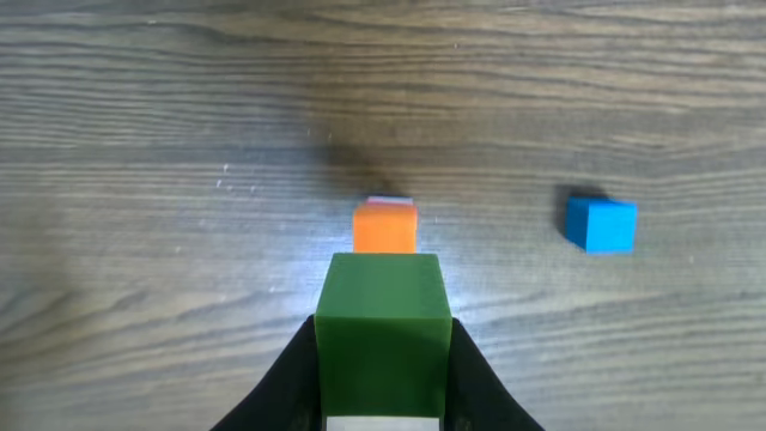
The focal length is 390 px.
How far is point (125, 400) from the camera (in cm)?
26.6
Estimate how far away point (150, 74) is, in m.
0.228
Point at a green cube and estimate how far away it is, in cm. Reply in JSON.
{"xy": [383, 314], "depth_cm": 8.2}
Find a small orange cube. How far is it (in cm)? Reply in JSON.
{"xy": [383, 225], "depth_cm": 17.9}
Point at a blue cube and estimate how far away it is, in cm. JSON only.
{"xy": [599, 224], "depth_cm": 21.0}
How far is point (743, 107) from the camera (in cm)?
22.4
